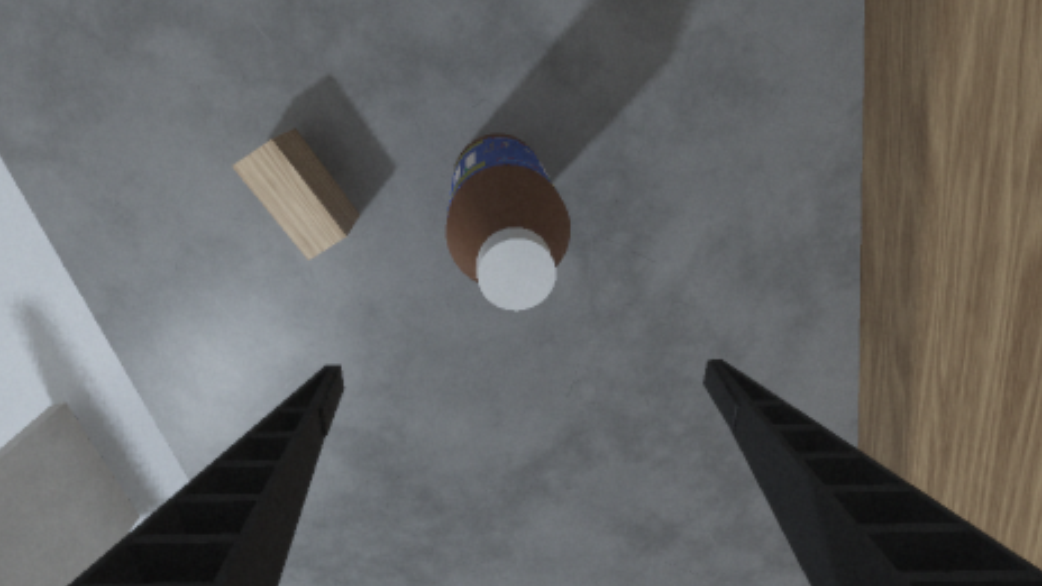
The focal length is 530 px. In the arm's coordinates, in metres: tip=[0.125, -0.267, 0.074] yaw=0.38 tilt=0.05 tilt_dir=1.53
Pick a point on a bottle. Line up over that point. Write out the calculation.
Bottle: at (506, 212)
Spot straight below the gripper: (507, 271)
Error right in the picture ≈ 0.001 m
Error up in the picture ≈ 0.016 m
Picture right, in the arm's axes = (cos(yaw), sin(yaw)) = (cos(0.38), sin(0.38)) = (0.929, 0.371)
Picture up, in the arm's axes = (-sin(yaw), cos(yaw)) = (-0.371, 0.929)
Move = error right × picture right + error up × picture up = 0.001 × (0.929, 0.371) + 0.016 × (-0.371, 0.929) = (-0.005, 0.015) m
Target = tip + move = (0.125, -0.267) + (-0.005, 0.015) = (0.120, -0.252) m
Distance to move = √((-0.005)² + 0.015²) = 0.016 m
Lined up before the move (within 0.02 m)? 0.016 < 0.02, so yes
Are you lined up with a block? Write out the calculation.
Block: at (299, 191)
Spot straight below the gripper: (507, 271)
Error right in the picture ≈ -0.113 m
Error up in the picture ≈ 0.002 m
Picture right, in the arm's axes = (cos(yaw), sin(yaw)) = (cos(0.38), sin(0.38)) = (0.929, 0.371)
Picture up, in the arm's axes = (-sin(yaw), cos(yaw)) = (-0.371, 0.929)
Move = error right × picture right + error up × picture up = -0.113 × (0.929, 0.371) + 0.002 × (-0.371, 0.929) = (-0.106, -0.040) m
Target = tip + move = (0.125, -0.267) + (-0.106, -0.040) = (0.019, -0.307) m
Distance to move = √((-0.106)² + (-0.040)²) = 0.113 m
Lined up (within 0.02 m)? 0.113 ≥ 0.02, so no
